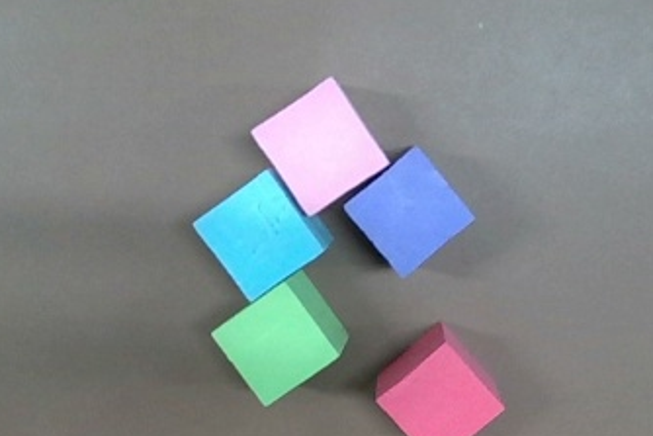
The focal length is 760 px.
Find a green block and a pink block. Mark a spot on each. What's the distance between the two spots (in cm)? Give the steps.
Green block: pixel (290, 335), depth ≈ 48.0 cm
Pink block: pixel (319, 145), depth ≈ 45.7 cm
Offset in the image plane ≈ 11.7 cm
Depth offset = 48.0 - 45.7 = 2.3 cm
Total distance = √(offset in the image plane² + depth offset²) = √(11.7² + 2.3²) = 11.9 cm
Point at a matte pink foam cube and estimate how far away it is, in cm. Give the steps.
Position in the image: (436, 390)
Opposite edges: (400, 428), (476, 360)
Apparent span = √((476 - 400)² + (428 - 360)²) = 102 px
True span ≈ 6.6 cm
Depth = focal length × true span / apparent span = 760 × 6.6 / 102 = 49.2 cm
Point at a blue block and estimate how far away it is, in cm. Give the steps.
Position in the image: (259, 233)
Opposite edges: (234, 193), (294, 273)
Apparent span = √((294 - 234)² + (273 - 193)²) = 100 px
True span ≈ 6.1 cm
Depth = focal length × true span / apparent span = 760 × 6.1 / 100 = 46.4 cm
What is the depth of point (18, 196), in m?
0.526
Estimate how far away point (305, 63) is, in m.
0.503
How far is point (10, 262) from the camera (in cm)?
53.6
